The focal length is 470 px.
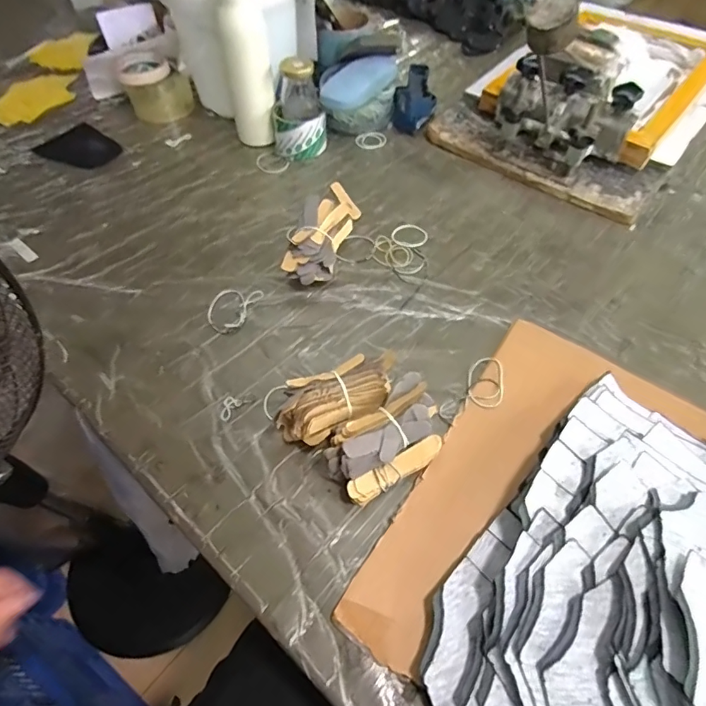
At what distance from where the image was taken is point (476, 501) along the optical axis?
0.421m

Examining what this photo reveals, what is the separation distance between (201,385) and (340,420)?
0.527 ft

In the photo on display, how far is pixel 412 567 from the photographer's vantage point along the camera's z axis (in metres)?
0.392

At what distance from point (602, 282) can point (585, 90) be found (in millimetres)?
286

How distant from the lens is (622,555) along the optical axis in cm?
34.0

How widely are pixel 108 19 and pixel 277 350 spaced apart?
0.725m

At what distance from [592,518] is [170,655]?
3.354 feet

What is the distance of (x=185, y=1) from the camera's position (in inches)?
26.85

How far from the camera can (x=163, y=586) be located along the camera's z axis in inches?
42.56

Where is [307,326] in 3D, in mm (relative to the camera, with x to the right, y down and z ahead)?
(-53, -31, 549)

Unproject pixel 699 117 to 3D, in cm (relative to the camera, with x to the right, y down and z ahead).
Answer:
(53.3, -36.2, 72.5)

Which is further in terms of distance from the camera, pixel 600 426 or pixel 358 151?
pixel 358 151

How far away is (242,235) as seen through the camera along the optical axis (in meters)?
0.646

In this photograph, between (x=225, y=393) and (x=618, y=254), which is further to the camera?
(x=618, y=254)

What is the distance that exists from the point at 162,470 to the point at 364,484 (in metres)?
0.190

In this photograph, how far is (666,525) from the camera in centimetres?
33.9

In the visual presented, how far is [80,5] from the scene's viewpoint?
1.097 metres

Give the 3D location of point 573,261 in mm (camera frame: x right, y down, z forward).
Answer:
(284, -117, 606)

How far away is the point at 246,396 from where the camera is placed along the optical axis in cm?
49.3

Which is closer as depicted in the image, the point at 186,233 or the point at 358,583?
the point at 358,583

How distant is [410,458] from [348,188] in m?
0.447

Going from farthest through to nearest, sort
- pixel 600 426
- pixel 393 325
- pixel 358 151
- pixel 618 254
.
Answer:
pixel 358 151
pixel 618 254
pixel 393 325
pixel 600 426

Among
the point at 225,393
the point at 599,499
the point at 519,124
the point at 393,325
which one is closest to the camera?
the point at 599,499
